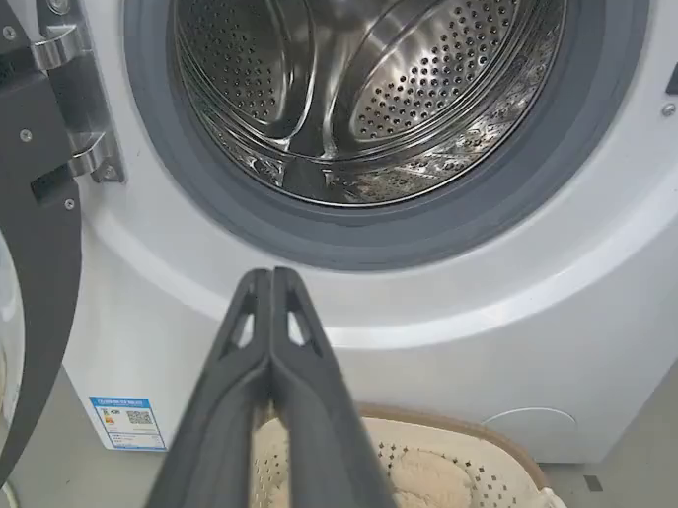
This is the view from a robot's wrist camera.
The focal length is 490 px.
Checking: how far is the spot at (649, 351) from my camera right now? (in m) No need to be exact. 0.47 m
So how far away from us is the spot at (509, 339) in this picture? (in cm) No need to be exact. 46 cm
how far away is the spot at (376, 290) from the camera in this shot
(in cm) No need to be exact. 45 cm
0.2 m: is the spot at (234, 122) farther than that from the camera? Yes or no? Yes
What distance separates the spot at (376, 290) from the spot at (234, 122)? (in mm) 207 mm
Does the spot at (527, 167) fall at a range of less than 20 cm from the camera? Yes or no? No
